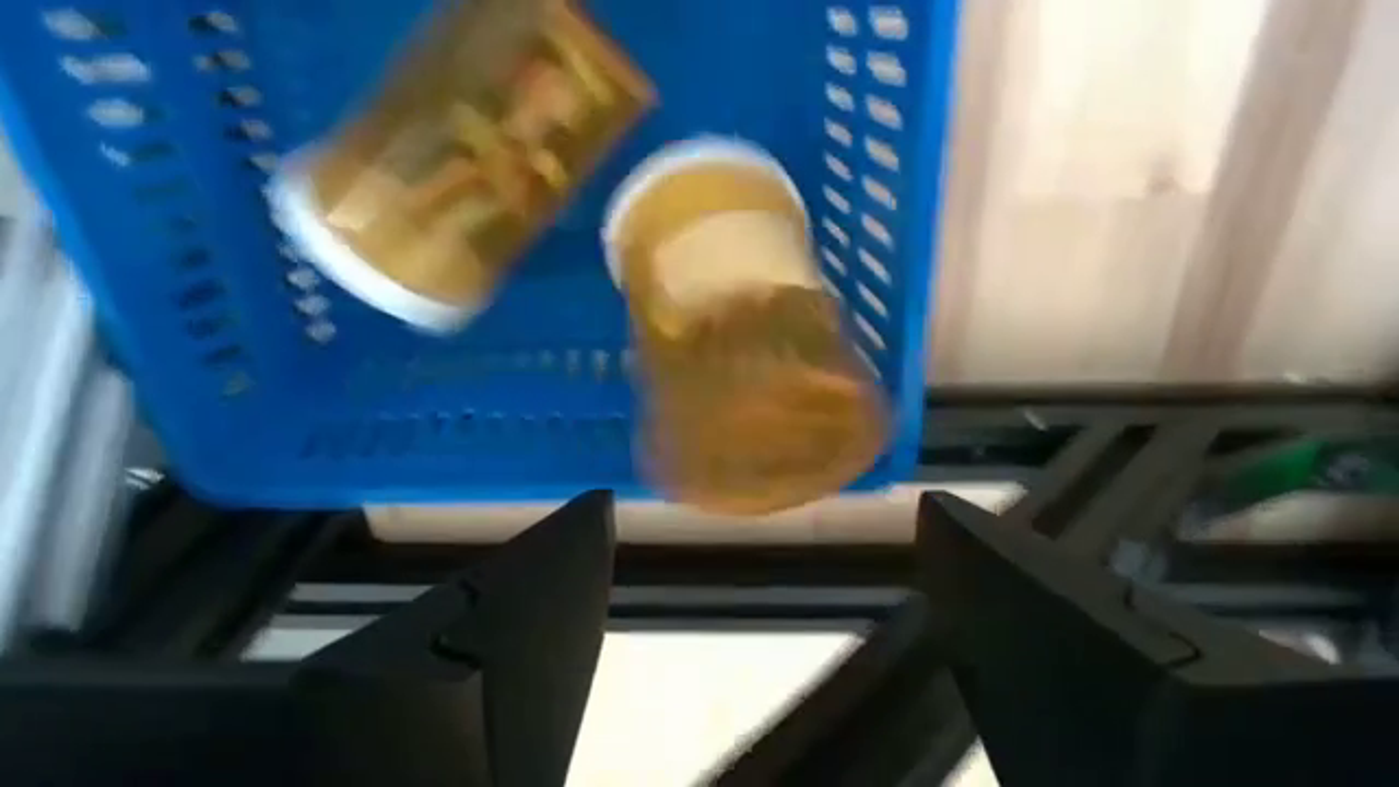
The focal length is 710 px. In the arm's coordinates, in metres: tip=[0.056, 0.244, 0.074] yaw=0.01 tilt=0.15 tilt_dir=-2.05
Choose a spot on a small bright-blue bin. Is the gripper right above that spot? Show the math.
Small bright-blue bin: at (197, 348)
Going straight down, the gripper lands at: (764, 310)
Gap right in the picture ~ -0.127 m
Gap up in the picture ~ 0.003 m
Picture right, in the arm's axes = (cos(yaw), sin(yaw)) = (cos(0.01), sin(0.01)) = (1.000, 0.010)
Picture up, in the arm's axes = (-sin(yaw), cos(yaw)) = (-0.010, 1.000)
Move = gap right * picture right + gap up * picture up = -0.127 * (1.000, 0.010) + 0.003 * (-0.010, 1.000) = (-0.127, 0.002) m
New position = tip + move = (0.056, 0.244) + (-0.127, 0.002) = (-0.071, 0.246) m
Distance to move = sqrt((-0.127)**2 + 0.002**2) = 0.127 m
Lined up (within 0.02 m)? 0.127 >= 0.02, so no
